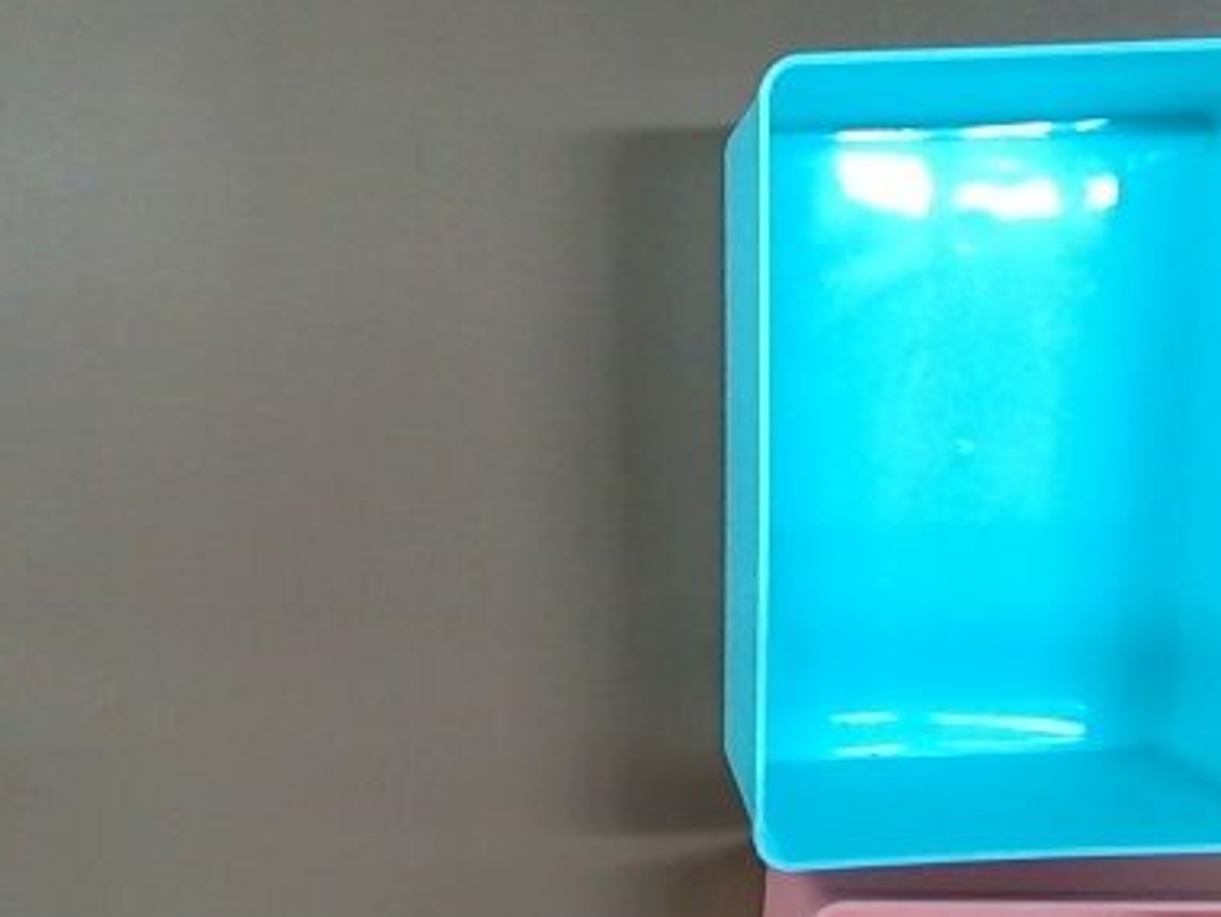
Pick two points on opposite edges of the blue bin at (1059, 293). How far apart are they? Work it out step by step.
Physical span ≈ 31.7 cm
Opposite edges: (1065, 46), (1065, 854)
Span in pixels = 854 - 46 = 808 px
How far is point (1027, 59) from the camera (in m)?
0.45
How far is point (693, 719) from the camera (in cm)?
59.7
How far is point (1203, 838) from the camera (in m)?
0.51
